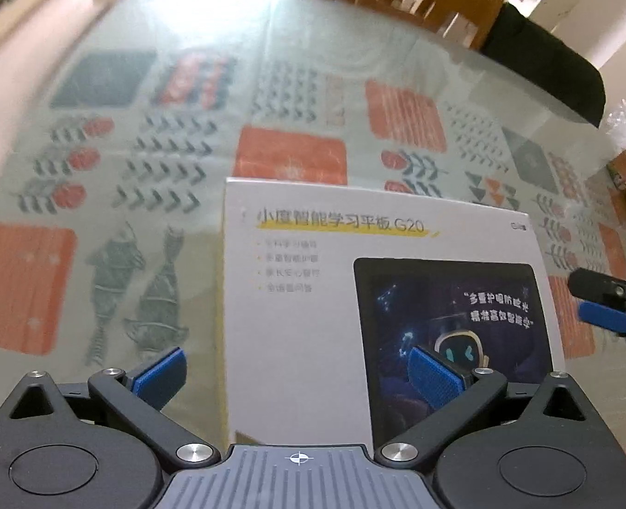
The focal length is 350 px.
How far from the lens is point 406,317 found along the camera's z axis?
18.8 cm

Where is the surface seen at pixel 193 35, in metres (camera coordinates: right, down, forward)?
(-0.145, -0.274, 0.349)

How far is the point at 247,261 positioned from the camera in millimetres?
177

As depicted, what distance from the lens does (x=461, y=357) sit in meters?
0.188

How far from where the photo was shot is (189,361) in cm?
21.4

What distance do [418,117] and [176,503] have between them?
0.426 m

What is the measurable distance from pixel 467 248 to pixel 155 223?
228 mm

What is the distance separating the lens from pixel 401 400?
168 millimetres

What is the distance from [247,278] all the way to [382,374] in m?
0.087

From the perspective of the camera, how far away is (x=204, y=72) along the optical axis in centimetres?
32.5

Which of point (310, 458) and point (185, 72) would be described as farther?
point (185, 72)

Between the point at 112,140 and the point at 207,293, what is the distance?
0.172 metres

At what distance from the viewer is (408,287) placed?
196 millimetres

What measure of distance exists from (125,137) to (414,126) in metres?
0.311

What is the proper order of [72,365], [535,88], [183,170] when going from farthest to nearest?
[535,88]
[183,170]
[72,365]

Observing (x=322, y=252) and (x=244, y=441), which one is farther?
(x=322, y=252)

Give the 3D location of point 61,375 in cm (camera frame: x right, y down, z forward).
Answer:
(-17.3, 8.2, 18.2)

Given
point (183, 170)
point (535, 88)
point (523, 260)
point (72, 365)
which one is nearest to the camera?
point (72, 365)

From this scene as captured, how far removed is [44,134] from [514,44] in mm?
891

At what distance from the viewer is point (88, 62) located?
0.295 meters

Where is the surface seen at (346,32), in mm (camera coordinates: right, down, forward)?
(52, -329, 434)

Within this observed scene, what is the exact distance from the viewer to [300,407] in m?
0.154

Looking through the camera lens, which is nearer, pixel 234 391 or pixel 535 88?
pixel 234 391
